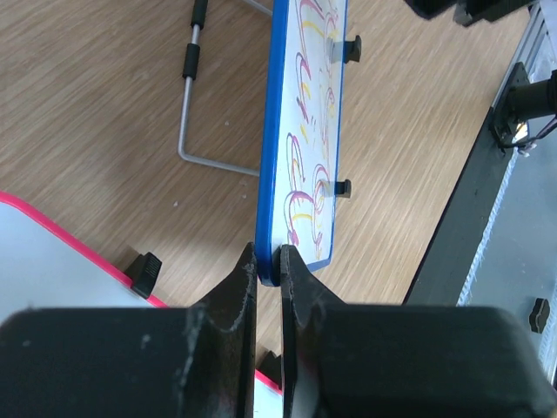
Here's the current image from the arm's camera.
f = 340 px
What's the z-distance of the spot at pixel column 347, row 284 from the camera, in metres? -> Roughly 0.374 metres.
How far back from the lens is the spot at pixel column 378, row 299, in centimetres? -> Roughly 40.6 centimetres.
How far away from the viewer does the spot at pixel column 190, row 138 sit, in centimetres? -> Roughly 26.9 centimetres.
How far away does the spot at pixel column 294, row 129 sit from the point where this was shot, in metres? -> Roughly 0.151 metres.
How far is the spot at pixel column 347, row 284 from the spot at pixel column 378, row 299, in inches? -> Roughly 2.3 inches.
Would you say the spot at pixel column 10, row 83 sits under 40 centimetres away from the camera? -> Yes.
